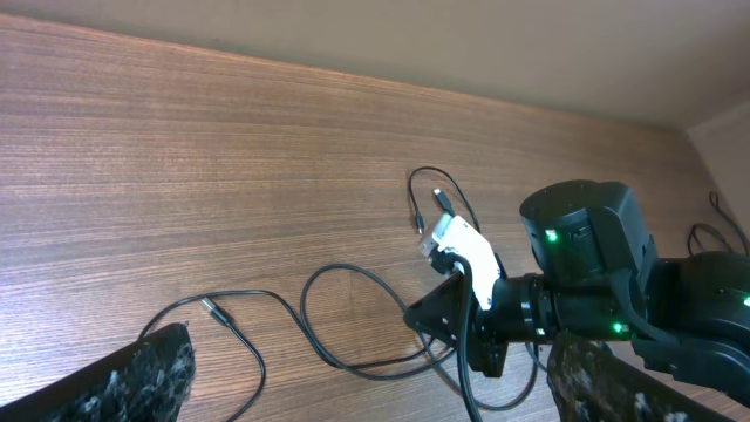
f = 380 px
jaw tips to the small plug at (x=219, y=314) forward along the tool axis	19.1 cm
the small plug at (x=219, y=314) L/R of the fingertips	left
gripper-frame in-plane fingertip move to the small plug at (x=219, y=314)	left 13.8 cm / down 15.8 cm
